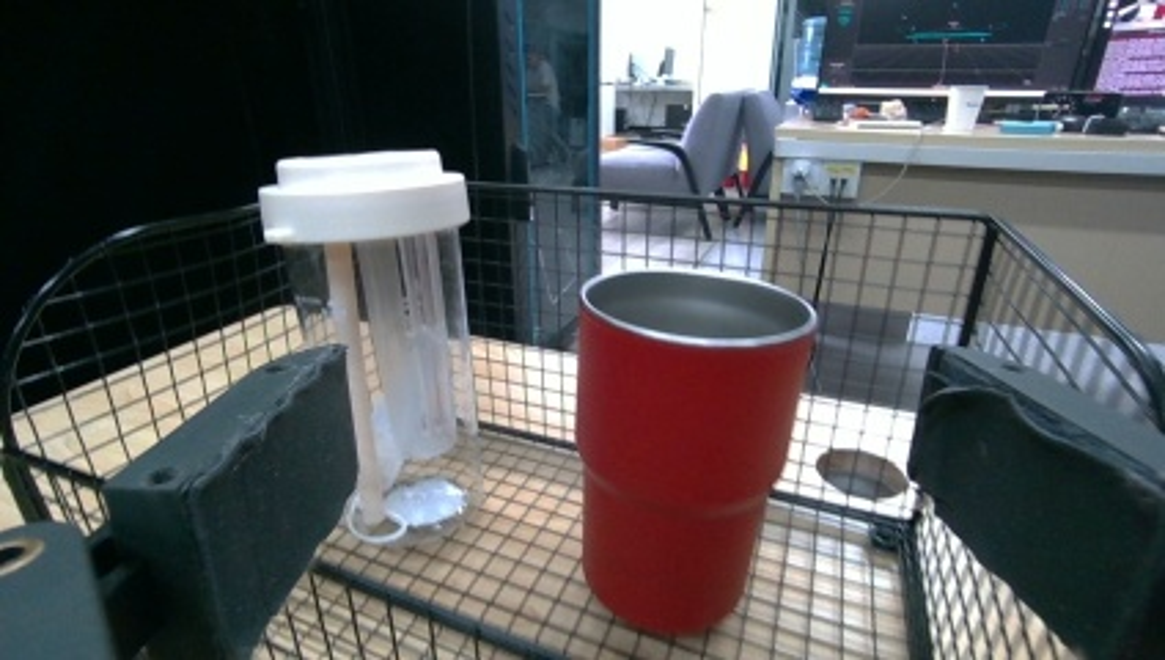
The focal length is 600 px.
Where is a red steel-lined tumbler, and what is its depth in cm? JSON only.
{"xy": [693, 446], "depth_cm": 19.4}
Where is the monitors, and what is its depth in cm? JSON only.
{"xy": [960, 34], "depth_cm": 153.7}
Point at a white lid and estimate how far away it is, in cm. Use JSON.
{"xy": [366, 193], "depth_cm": 22.0}
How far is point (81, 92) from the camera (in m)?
0.97
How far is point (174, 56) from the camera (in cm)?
109.1
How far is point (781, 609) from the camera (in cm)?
26.1
